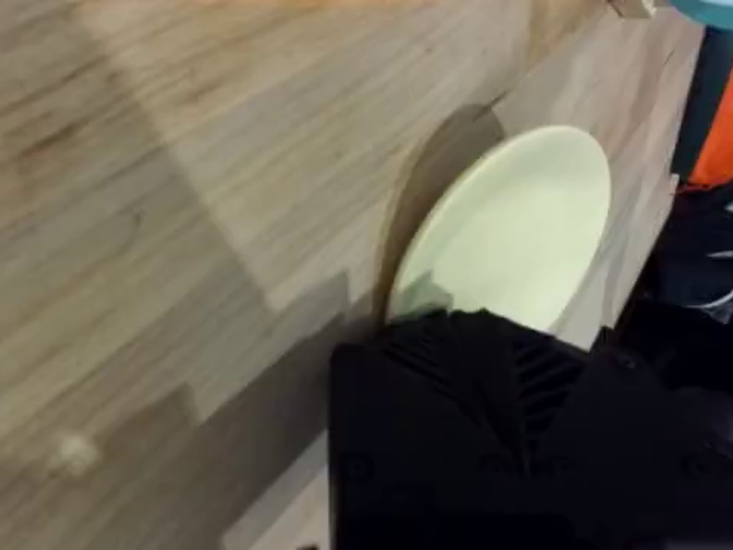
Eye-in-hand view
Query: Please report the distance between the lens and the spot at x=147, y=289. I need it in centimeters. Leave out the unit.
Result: 10.5
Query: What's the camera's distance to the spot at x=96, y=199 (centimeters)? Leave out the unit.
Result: 9.1
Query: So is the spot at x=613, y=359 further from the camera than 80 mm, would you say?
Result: Yes.
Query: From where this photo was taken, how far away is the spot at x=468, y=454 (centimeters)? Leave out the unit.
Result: 13.2
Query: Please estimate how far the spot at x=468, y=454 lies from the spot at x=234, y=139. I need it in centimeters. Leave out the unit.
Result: 8.8
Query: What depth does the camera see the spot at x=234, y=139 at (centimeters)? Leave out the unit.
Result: 11.4
